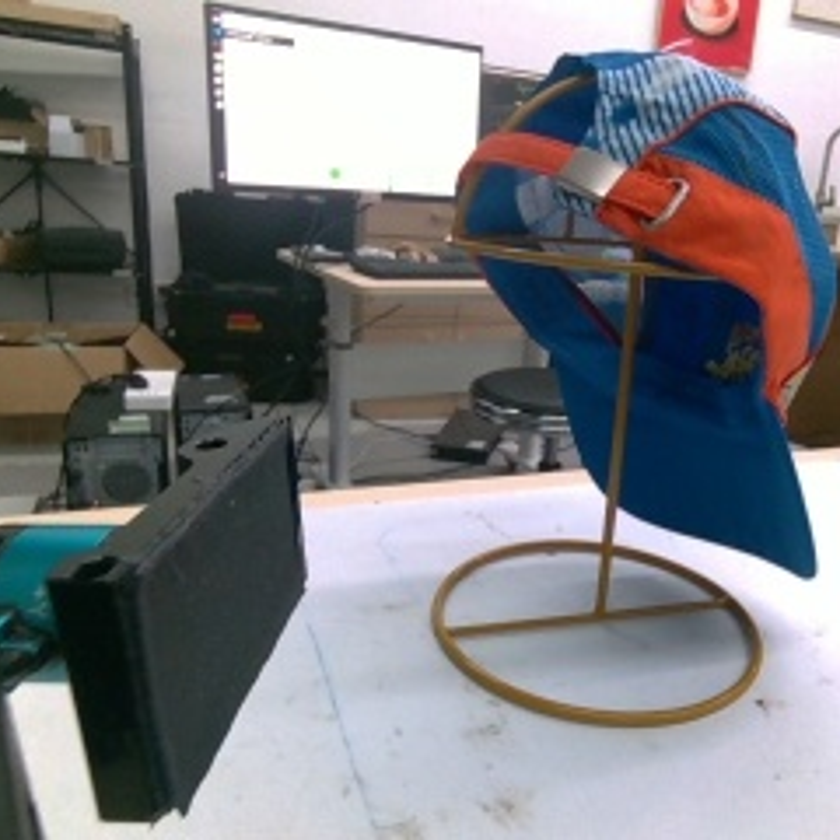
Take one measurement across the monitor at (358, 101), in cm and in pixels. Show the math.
Real size ~ 58.3 cm
Opposite edges: (212, 97), (478, 106)
Size in pixels = sqrt((478 - 212)**2 + (106 - 97)**2) = 266 px
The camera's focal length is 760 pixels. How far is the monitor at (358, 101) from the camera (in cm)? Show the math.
Depth = focal length * real size / size in pixels = 760 * 58.3 / 266 = 166.6 cm
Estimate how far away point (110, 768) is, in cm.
6.6
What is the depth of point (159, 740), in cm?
6.6
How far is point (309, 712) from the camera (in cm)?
28.5
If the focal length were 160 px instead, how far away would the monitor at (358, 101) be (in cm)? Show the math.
Depth = focal length * real size / size in pixels = 160 * 58.3 / 266 = 35.1 cm
